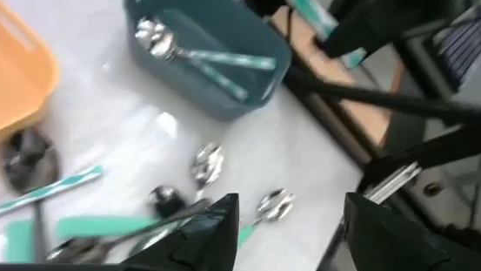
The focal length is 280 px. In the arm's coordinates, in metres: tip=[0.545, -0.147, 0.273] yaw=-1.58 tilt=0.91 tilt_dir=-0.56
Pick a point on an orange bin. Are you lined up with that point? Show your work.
Orange bin: at (20, 67)
Going straight down, the gripper lands at: (142, 249)
Error right in the image ≈ -0.153 m
Error up in the image ≈ 0.174 m
Image right, in the arm's axes = (cos(yaw), sin(yaw)) = (cos(-1.58), sin(-1.58)) = (-0.009, -1.000)
Image up, in the arm's axes = (-sin(yaw), cos(yaw)) = (1.000, -0.009)
Move = error right × image right + error up × image up = -0.153 × (-0.009, -1.000) + 0.174 × (1.000, -0.009) = (0.175, 0.151) m
Goal = tip + move = (0.545, -0.147) + (0.175, 0.151) = (0.720, 0.004) m
Length of the move = √(0.175² + 0.151²) = 0.231 m
Lined up (within 0.02 m)? 0.231 ≥ 0.02, so no
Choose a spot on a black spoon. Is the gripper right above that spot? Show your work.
Black spoon: at (31, 165)
Going straight down, the gripper lands at: (142, 249)
Error right in the image ≈ -0.117 m
Error up in the image ≈ 0.071 m
Image right, in the arm's axes = (cos(yaw), sin(yaw)) = (cos(-1.58), sin(-1.58)) = (-0.009, -1.000)
Image up, in the arm's axes = (-sin(yaw), cos(yaw)) = (1.000, -0.009)
Move = error right × image right + error up × image up = -0.117 × (-0.009, -1.000) + 0.071 × (1.000, -0.009) = (0.072, 0.116) m
Goal = tip + move = (0.545, -0.147) + (0.072, 0.116) = (0.617, -0.031) m
Length of the move = √(0.072² + 0.116²) = 0.137 m
Lined up (within 0.02 m)? 0.137 ≥ 0.02, so no
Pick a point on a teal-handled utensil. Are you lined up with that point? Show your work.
Teal-handled utensil: at (78, 179)
Going straight down, the gripper lands at: (142, 249)
Error right in the image ≈ -0.077 m
Error up in the image ≈ 0.065 m
Image right, in the arm's axes = (cos(yaw), sin(yaw)) = (cos(-1.58), sin(-1.58)) = (-0.009, -1.000)
Image up, in the arm's axes = (-sin(yaw), cos(yaw)) = (1.000, -0.009)
Move = error right × image right + error up × image up = -0.077 × (-0.009, -1.000) + 0.065 × (1.000, -0.009) = (0.066, 0.076) m
Goal = tip + move = (0.545, -0.147) + (0.066, 0.076) = (0.611, -0.071) m
Length of the move = √(0.066² + 0.076²) = 0.101 m
Lined up (within 0.02 m)? 0.101 ≥ 0.02, so no
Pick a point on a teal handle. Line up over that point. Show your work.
Teal handle: at (250, 62)
Going straight down, the gripper lands at: (142, 249)
Error right in the image ≈ 0.095 m
Error up in the image ≈ 0.258 m
Image right, in the arm's axes = (cos(yaw), sin(yaw)) = (cos(-1.58), sin(-1.58)) = (-0.009, -1.000)
Image up, in the arm's axes = (-sin(yaw), cos(yaw)) = (1.000, -0.009)
Move = error right × image right + error up × image up = 0.095 × (-0.009, -1.000) + 0.258 × (1.000, -0.009) = (0.257, -0.097) m
Goal = tip + move = (0.545, -0.147) + (0.257, -0.097) = (0.802, -0.244) m
Length of the move = √(0.257² + (-0.097)²) = 0.275 m
Lined up already (within 0.02 m)? 0.275 ≥ 0.02, so no
